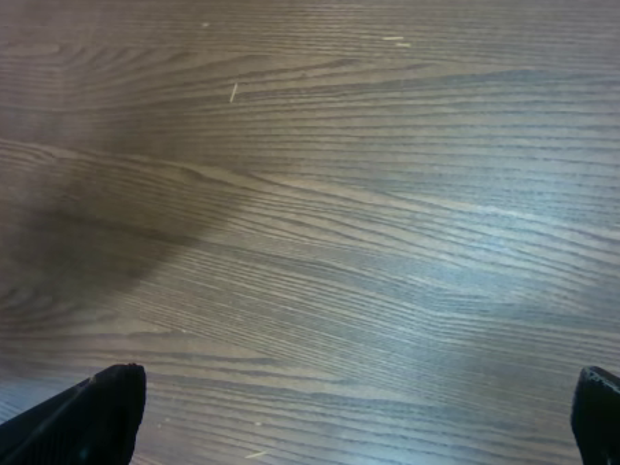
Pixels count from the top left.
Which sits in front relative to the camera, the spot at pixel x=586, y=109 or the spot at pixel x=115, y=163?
the spot at pixel x=586, y=109

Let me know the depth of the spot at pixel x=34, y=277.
0.523 meters

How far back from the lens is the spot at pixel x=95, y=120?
0.522 meters

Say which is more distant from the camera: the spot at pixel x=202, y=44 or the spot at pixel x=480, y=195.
the spot at pixel x=202, y=44

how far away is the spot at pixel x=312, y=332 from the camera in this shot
0.394 meters

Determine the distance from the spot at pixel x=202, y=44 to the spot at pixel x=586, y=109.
0.379 meters

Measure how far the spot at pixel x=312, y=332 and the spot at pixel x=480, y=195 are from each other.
0.186 meters

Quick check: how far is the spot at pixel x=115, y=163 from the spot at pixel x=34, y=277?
0.157 meters

